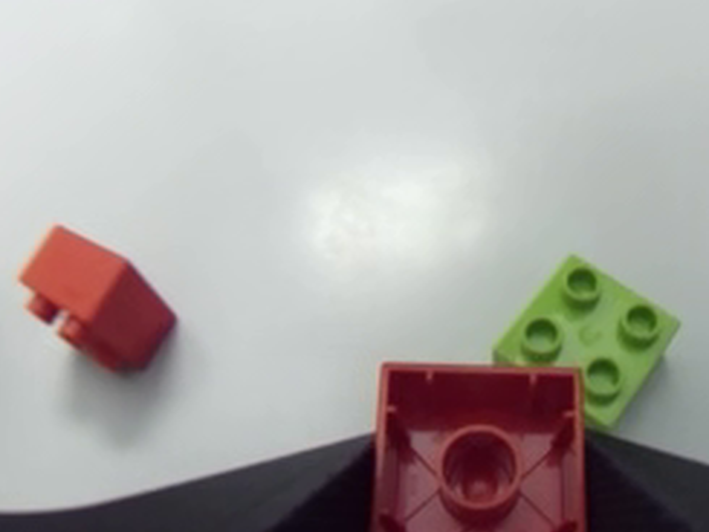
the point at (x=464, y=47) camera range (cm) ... 21.8
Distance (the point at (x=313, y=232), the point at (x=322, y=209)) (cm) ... 0.8
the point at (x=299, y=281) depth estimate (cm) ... 18.1
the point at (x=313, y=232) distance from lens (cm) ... 18.8
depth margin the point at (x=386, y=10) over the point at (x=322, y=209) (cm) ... 4.6
